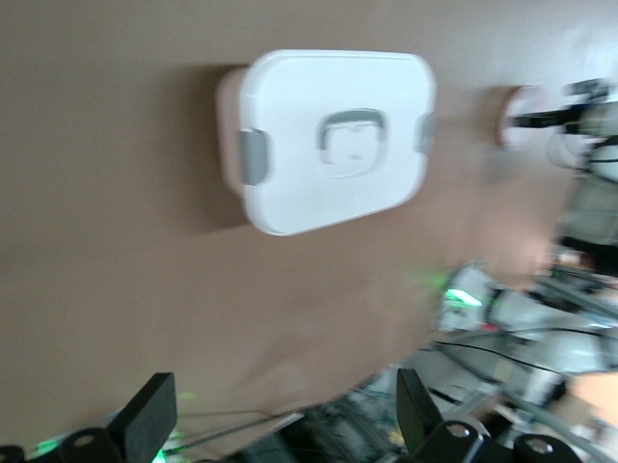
So how far away from us is pixel column 318, row 156 in this picture?
[1] 104.7 cm [2] 216.4 cm [3] 447.7 cm [4] 50.6 cm

4

Checking: how far is pixel column 460, row 93 from my camera right now?
[1] 87.1 cm [2] 46.9 cm

1

How far into the scene is pixel column 210, row 281, counting from the camera?
[1] 14.9 cm [2] 31.2 cm [3] 65.5 cm

3

What distance separates pixel column 323, row 101 from the camera?
[1] 48.0 cm [2] 94.8 cm

1

From where this photo was taken, how far away is pixel column 560, row 106?
[1] 230.1 cm [2] 863.5 cm [3] 118.8 cm [4] 445.8 cm

3

what is distance of pixel column 65, row 177 to the camera
[1] 93.0 cm [2] 12.3 cm [3] 24.2 cm [4] 47.4 cm

4

What depth would a depth sensor at the camera report for pixel column 99, row 69?
[1] 66.5 cm [2] 45.5 cm [3] 97.2 cm [4] 141.9 cm

2

